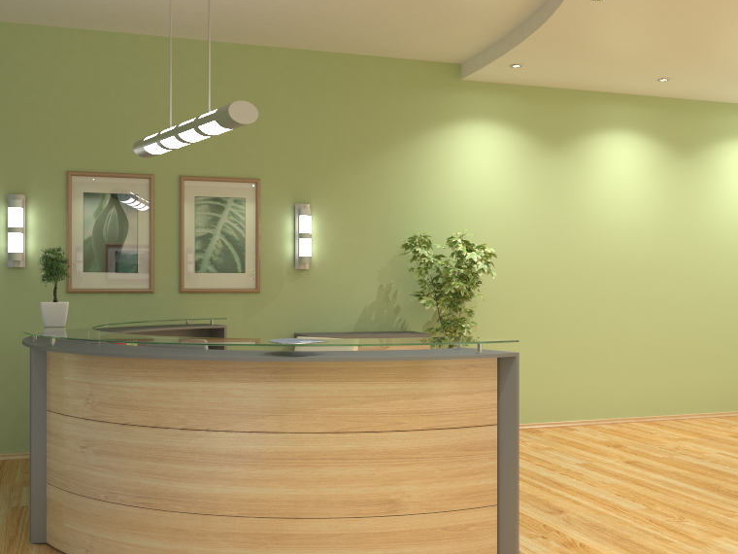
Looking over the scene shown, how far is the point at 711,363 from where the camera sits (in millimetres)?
9164

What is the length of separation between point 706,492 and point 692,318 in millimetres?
3567

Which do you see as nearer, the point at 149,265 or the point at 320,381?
the point at 320,381

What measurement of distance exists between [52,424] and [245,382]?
1287mm

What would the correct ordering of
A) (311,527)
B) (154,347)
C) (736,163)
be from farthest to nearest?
(736,163) → (154,347) → (311,527)

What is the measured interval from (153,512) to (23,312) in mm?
3447

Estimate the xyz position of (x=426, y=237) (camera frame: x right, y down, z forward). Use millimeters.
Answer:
(524, -357, 7833)

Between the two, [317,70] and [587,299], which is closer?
[317,70]

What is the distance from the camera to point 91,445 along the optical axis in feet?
14.0

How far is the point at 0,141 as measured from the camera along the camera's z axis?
685 cm

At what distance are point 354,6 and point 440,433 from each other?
148 inches

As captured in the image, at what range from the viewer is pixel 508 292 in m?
8.36

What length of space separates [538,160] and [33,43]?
4699 millimetres

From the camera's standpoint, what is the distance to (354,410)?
155 inches

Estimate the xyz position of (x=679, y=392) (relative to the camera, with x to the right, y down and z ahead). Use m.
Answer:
(3.24, 1.20, 9.03)

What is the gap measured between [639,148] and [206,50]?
4.47 metres

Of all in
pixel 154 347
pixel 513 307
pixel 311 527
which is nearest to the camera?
pixel 311 527

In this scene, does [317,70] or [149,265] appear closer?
[149,265]

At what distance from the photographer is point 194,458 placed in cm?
398

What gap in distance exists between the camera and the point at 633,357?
8.84m

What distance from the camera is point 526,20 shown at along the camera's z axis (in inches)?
269

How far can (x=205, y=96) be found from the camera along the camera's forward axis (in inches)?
291

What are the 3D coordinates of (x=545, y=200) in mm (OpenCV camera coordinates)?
(1733, -749, 8504)
